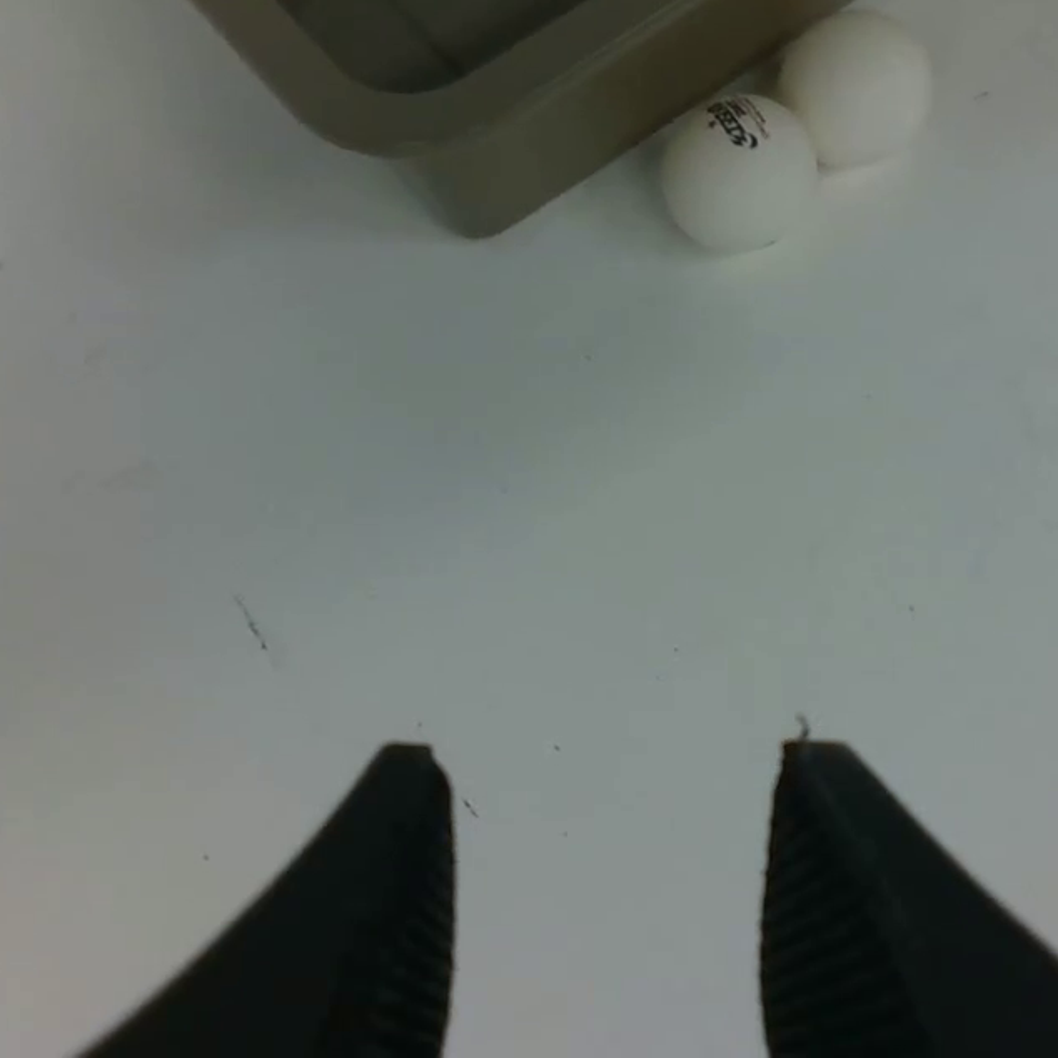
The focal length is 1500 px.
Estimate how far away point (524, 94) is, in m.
0.32
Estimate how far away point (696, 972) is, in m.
0.32
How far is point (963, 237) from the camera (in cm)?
40.1
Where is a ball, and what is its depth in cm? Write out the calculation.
Position in the image: (853, 84)
Opposite edges: (819, 22), (899, 149)
Apparent size = sqrt((899 - 819)^2 + (149 - 22)^2) = 150 px
True size ≈ 3.9 cm
Depth = focal length * true size / apparent size = 1500 * 3.9 / 150 = 39.0 cm
